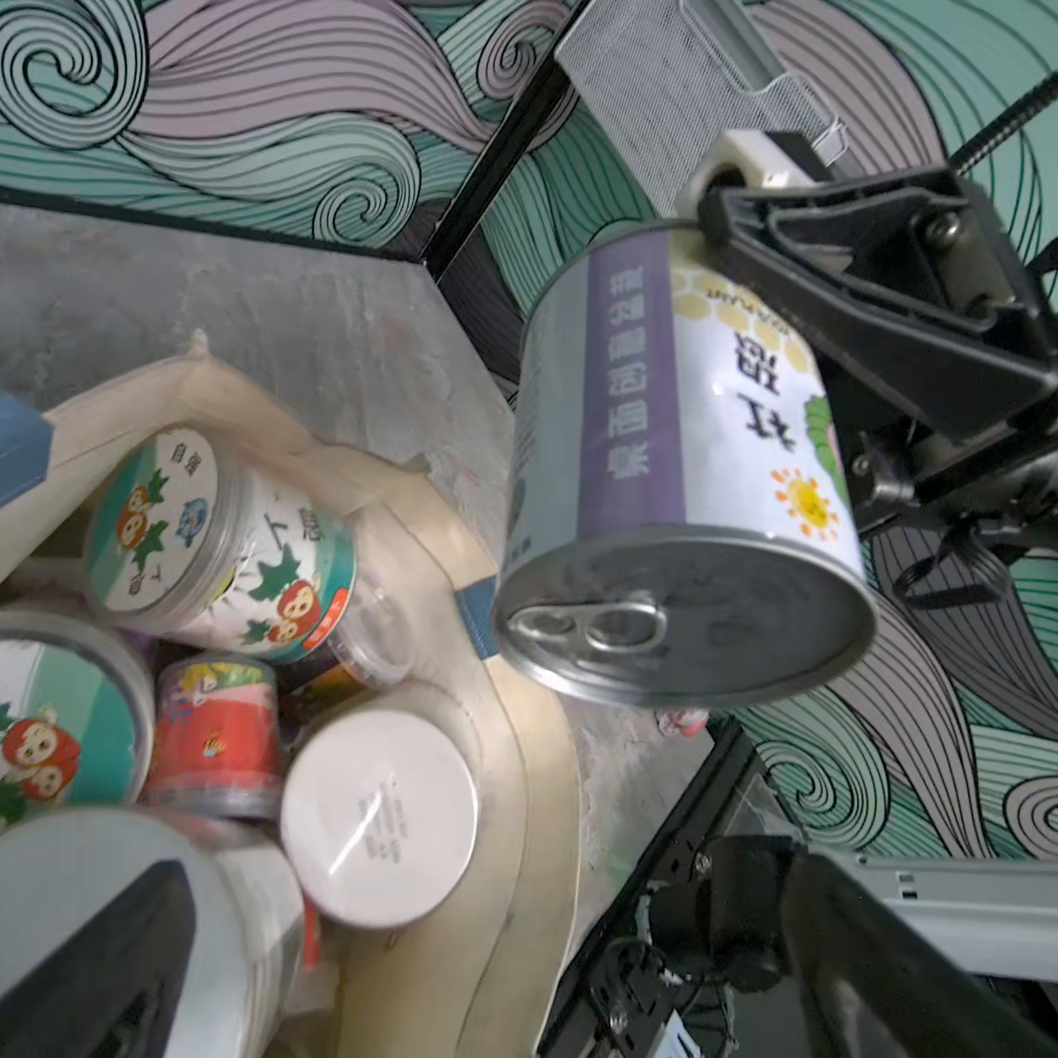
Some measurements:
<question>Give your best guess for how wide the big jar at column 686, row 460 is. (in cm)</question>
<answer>Just about 6.5 cm.</answer>
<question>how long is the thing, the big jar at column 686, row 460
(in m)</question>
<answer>I'd guess 0.110 m.</answer>
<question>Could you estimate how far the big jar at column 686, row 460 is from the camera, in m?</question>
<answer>0.106 m.</answer>
